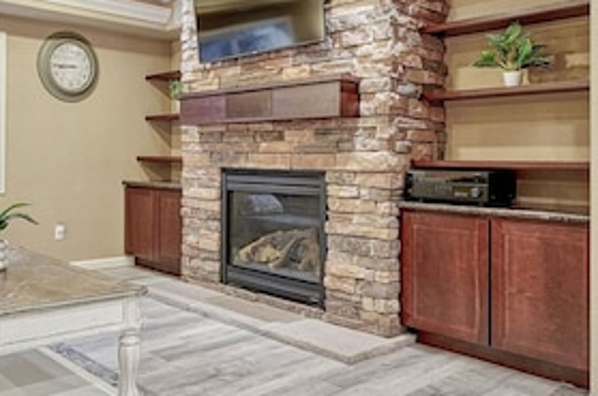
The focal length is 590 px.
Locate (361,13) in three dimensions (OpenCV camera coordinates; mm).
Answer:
(347, -1135, 3722)

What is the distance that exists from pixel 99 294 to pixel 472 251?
6.82 feet

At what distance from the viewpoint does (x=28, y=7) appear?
168 inches

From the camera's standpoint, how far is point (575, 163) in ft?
10.8

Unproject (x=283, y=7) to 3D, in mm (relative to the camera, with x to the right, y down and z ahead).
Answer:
(-121, -1292, 3981)

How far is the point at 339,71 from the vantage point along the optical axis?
385 centimetres

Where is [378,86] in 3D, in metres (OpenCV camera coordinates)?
(0.43, -0.67, 3.67)

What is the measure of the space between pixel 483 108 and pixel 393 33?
759mm

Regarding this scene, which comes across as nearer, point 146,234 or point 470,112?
point 470,112

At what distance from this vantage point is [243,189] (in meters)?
4.49

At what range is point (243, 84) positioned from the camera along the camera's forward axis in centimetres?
435

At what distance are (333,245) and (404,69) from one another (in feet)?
3.81

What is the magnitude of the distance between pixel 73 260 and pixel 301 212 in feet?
7.59

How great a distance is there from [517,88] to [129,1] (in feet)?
10.6

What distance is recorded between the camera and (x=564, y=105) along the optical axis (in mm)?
3642

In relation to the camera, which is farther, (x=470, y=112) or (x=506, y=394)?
(x=470, y=112)

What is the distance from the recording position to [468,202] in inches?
140

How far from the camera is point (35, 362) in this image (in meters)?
2.73

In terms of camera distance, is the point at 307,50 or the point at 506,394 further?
the point at 307,50

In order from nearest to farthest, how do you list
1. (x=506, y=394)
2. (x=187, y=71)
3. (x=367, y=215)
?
(x=506, y=394)
(x=367, y=215)
(x=187, y=71)

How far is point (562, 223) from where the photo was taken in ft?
10.5

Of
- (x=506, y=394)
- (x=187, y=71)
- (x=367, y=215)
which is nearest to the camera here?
(x=506, y=394)

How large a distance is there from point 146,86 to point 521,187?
11.5ft
